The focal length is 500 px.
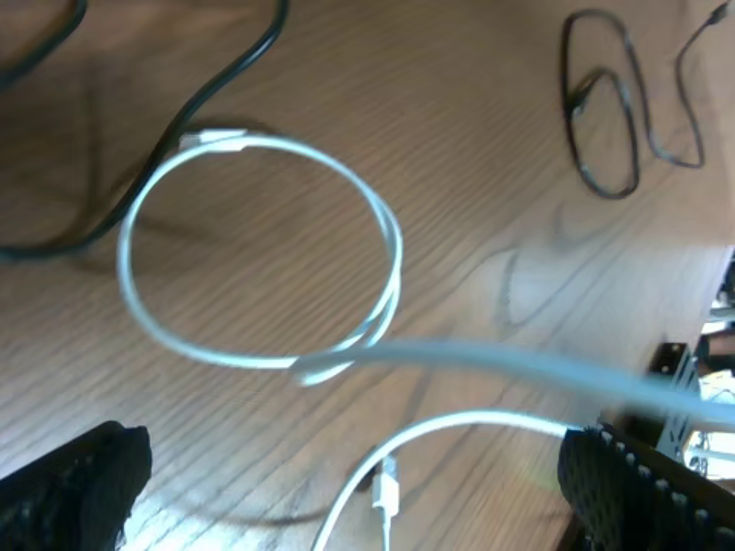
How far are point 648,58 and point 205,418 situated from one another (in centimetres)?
56.7

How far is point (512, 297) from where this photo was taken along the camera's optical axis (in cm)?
32.8

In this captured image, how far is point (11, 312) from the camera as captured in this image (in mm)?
148

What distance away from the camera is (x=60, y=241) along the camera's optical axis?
0.16 m

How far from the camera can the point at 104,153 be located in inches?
6.65

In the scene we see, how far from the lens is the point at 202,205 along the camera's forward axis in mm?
191

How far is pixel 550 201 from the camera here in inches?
14.56

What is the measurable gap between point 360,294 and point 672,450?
0.32 m

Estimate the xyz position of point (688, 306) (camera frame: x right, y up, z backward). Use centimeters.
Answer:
(36.1, -3.5, -56.3)

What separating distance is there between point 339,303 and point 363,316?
0.052 feet

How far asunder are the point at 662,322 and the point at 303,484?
0.44 m

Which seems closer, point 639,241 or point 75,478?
point 75,478

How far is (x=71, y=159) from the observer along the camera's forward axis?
162 mm

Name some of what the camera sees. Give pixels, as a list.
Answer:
- black cable [604, 190]
- white cable [265, 141]

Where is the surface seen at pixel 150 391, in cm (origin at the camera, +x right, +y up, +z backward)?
(-7.7, -4.1, -17.4)

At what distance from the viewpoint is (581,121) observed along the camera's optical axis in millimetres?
412

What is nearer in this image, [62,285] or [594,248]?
[62,285]

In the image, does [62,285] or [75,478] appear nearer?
[75,478]
